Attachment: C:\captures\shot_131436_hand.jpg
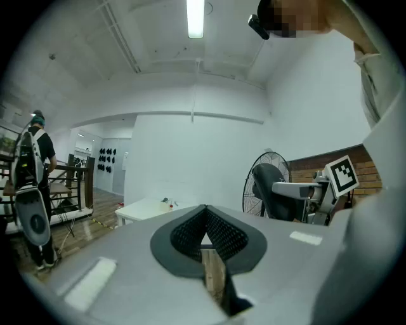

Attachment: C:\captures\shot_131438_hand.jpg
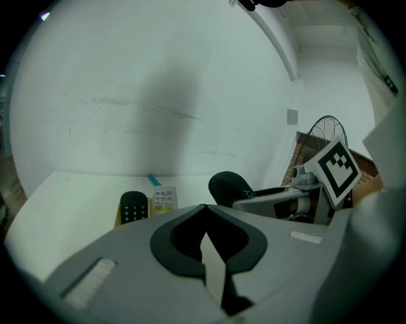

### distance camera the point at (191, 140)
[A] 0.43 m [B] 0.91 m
A

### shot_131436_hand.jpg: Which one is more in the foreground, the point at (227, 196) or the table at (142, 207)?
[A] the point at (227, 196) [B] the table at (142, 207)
B

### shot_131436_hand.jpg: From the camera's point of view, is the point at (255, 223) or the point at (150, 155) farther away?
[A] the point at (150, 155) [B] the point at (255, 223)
A

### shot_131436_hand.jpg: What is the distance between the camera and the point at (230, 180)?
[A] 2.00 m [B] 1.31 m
B

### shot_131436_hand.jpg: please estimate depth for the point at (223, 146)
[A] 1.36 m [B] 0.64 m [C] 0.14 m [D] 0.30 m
A

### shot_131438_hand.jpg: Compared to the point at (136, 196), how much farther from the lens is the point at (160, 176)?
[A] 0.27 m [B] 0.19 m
A

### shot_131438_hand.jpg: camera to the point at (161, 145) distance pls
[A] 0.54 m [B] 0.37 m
B

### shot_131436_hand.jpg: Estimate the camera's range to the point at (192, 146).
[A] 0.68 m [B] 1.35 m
B

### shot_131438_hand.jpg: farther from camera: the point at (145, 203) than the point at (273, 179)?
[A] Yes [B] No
B

